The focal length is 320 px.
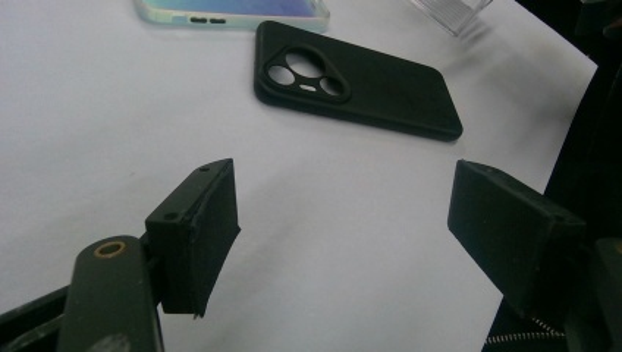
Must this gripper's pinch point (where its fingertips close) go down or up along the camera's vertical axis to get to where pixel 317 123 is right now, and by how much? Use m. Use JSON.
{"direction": "up", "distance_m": 0.037}

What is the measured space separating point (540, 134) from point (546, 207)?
0.982 feet

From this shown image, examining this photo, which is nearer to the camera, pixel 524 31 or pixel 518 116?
pixel 518 116

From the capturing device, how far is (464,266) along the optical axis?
19.5 cm

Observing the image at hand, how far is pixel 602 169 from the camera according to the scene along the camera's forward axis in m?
0.321

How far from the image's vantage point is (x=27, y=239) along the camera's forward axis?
125 millimetres

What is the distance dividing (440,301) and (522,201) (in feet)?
0.406

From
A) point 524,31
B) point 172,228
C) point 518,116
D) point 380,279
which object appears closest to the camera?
point 172,228

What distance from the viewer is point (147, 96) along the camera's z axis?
178 mm

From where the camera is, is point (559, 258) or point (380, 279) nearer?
point (559, 258)

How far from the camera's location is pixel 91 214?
138 mm

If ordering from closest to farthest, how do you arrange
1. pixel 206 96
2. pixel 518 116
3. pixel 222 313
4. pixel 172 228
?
pixel 172 228, pixel 222 313, pixel 206 96, pixel 518 116

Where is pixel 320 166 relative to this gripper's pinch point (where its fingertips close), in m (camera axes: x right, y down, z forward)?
(-0.004, -0.008, 0.083)

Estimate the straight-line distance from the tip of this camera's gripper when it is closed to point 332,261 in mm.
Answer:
69

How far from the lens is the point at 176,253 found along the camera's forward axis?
66 mm

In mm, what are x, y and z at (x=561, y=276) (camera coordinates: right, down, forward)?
(54, 22, 69)

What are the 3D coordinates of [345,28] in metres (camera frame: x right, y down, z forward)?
(0.030, -0.131, 0.281)

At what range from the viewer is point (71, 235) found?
13.1 centimetres

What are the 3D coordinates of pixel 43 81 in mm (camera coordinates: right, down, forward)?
(-136, -48, 161)

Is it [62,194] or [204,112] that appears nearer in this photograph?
[62,194]

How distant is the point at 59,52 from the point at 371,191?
7.62 inches

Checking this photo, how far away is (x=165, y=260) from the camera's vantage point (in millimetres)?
67

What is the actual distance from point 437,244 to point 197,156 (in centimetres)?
15.1

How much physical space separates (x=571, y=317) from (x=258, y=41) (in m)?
0.216

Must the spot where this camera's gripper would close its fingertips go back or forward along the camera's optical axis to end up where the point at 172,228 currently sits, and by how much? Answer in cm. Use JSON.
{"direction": "back", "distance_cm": 4.7}

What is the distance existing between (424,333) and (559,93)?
36.0 cm

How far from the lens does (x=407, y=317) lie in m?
0.165
